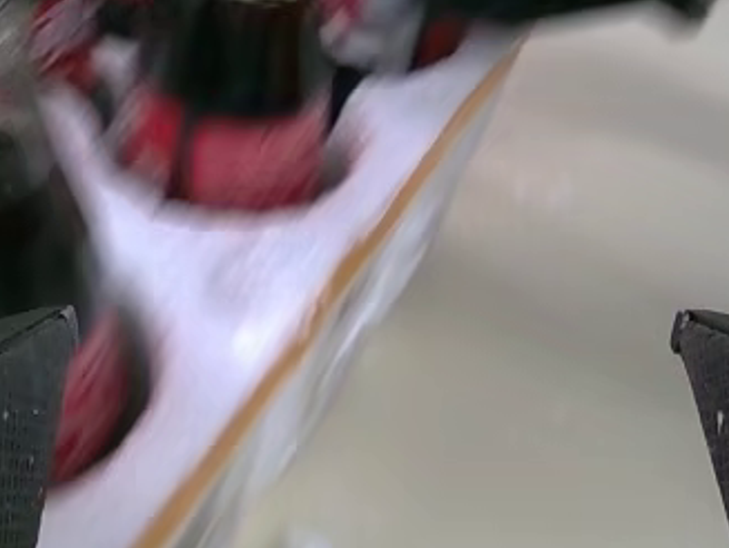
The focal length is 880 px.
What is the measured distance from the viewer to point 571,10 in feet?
0.794

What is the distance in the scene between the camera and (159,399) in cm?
15.0

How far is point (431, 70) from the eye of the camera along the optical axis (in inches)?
9.62

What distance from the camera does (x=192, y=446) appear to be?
5.59 inches

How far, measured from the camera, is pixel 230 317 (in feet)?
0.555

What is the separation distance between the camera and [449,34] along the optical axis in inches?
9.60

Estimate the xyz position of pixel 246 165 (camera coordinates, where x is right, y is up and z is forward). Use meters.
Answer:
(-0.028, 0.025, 0.204)

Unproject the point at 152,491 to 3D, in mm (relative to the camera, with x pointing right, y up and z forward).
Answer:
(-33, -34, 135)

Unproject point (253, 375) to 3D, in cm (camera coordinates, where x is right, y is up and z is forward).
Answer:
(-2.0, -1.8, 15.6)

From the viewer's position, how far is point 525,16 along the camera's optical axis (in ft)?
0.786

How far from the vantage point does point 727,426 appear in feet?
0.314

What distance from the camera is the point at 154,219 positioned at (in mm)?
192
